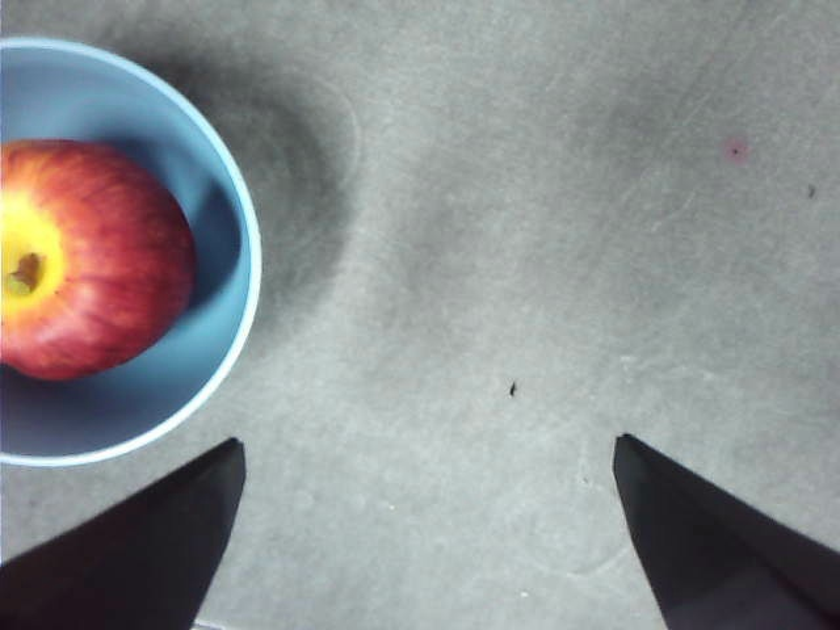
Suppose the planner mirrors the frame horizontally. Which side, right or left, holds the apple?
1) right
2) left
1) right
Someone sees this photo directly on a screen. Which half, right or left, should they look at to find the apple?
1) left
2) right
1) left
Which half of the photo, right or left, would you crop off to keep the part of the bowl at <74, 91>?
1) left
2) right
2) right
